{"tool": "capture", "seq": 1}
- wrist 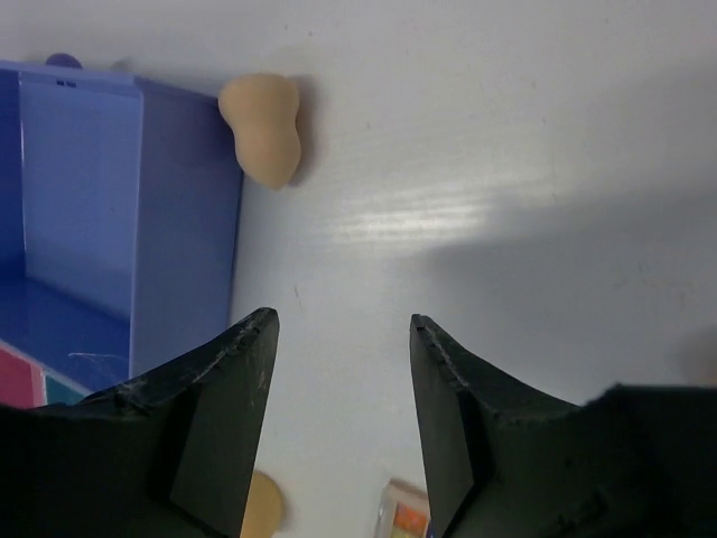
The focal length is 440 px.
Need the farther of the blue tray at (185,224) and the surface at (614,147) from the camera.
the blue tray at (185,224)
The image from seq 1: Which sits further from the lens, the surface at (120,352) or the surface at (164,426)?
the surface at (120,352)
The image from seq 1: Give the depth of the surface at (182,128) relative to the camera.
about 0.210 metres
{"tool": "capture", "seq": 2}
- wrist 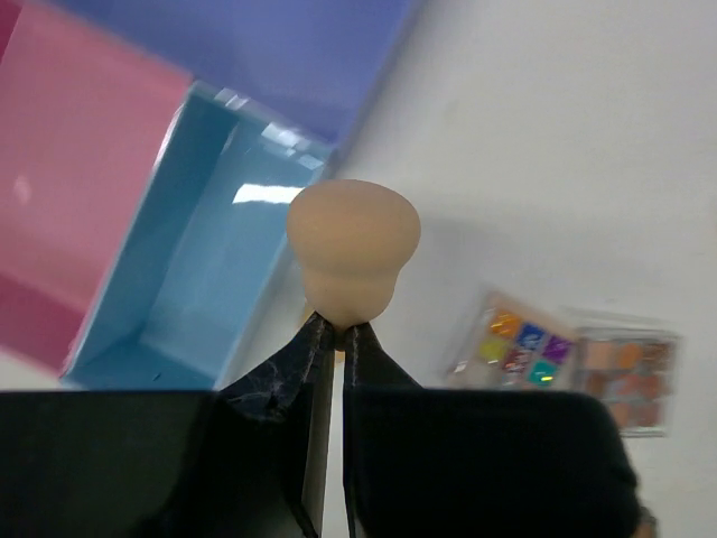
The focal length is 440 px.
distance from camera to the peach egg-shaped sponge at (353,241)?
about 0.128 metres
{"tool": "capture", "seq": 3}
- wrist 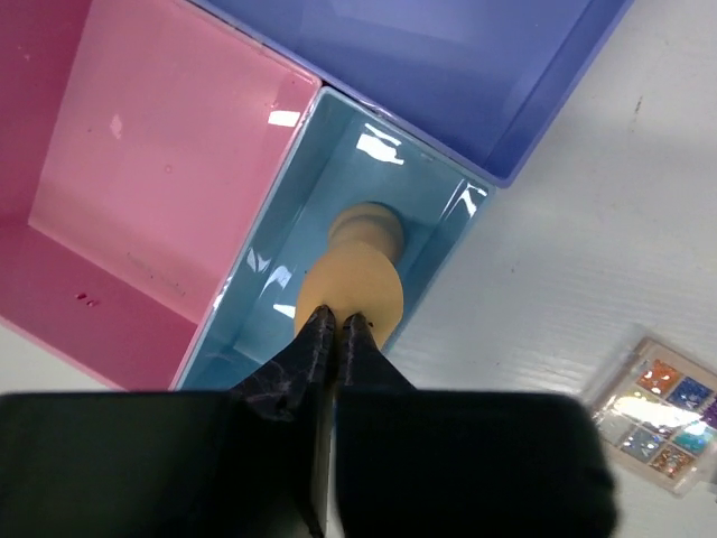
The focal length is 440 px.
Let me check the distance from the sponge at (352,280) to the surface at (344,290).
about 0.004 metres
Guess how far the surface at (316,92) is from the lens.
about 0.159 metres
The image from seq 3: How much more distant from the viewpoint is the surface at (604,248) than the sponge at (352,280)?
about 0.080 metres
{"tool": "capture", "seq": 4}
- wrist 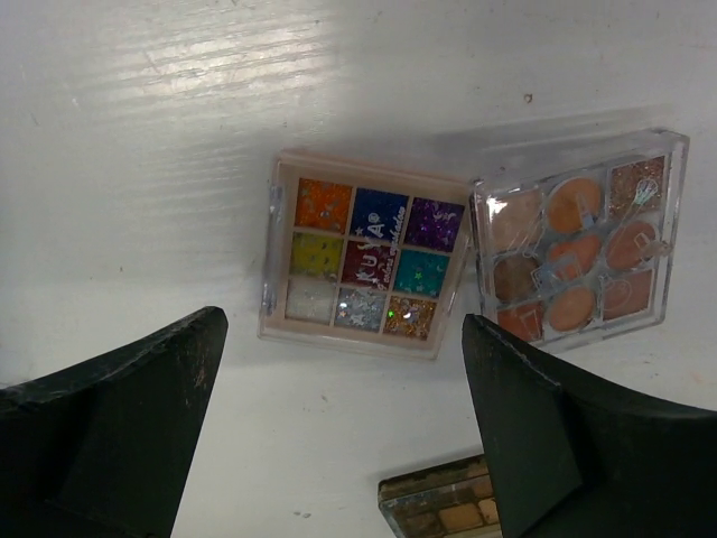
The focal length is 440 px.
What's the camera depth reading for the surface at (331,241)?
about 0.157 metres
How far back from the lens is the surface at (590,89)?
about 0.136 metres
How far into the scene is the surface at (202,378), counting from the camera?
about 0.133 metres
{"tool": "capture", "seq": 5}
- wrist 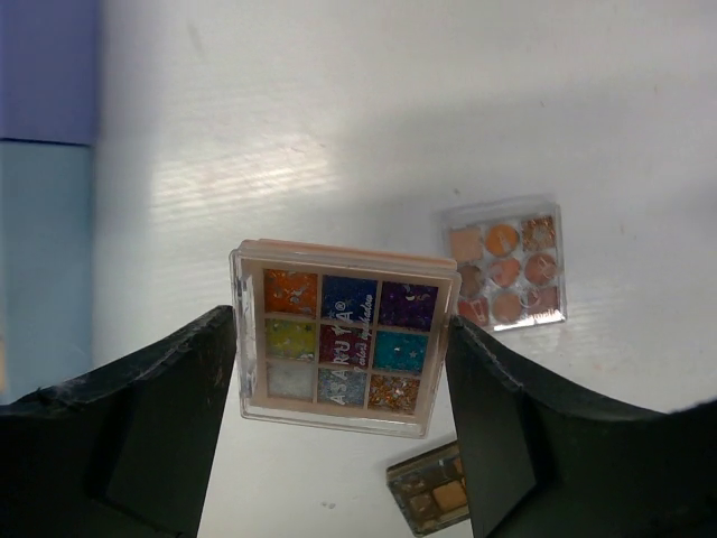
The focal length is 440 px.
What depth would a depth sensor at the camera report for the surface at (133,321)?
about 0.265 metres
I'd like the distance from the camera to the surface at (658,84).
about 0.235 metres
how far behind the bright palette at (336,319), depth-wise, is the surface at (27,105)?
about 0.036 metres
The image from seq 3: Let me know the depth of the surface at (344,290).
about 0.146 metres
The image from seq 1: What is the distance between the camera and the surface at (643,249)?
about 0.179 metres
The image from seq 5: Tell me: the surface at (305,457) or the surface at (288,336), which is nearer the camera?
the surface at (288,336)
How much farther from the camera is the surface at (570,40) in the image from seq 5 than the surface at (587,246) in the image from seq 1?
0.042 metres
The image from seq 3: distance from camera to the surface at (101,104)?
about 0.242 metres
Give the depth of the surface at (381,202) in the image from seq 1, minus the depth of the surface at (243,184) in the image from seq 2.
-0.054 metres
